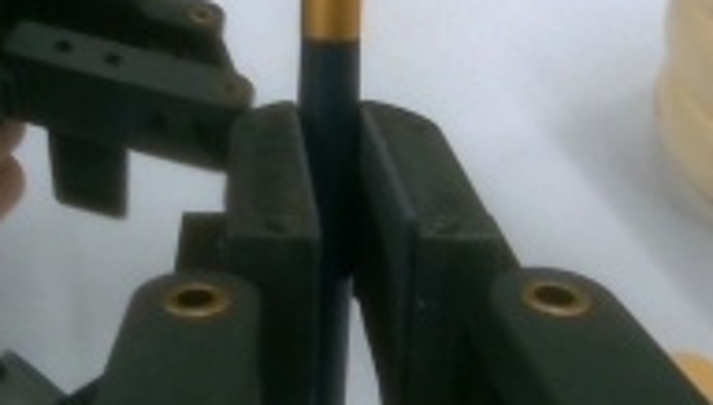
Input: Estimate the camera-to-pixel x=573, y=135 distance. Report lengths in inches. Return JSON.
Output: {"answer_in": 11.9}
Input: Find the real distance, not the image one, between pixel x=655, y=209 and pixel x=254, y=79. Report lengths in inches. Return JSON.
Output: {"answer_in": 6.5}
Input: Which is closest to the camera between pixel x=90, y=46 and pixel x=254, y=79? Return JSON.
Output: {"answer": "pixel x=90, y=46"}
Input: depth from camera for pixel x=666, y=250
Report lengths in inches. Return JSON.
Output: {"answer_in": 10.5}
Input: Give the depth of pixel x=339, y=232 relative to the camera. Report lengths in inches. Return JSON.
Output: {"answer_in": 3.7}
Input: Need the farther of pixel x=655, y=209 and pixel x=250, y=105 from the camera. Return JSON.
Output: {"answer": "pixel x=655, y=209"}
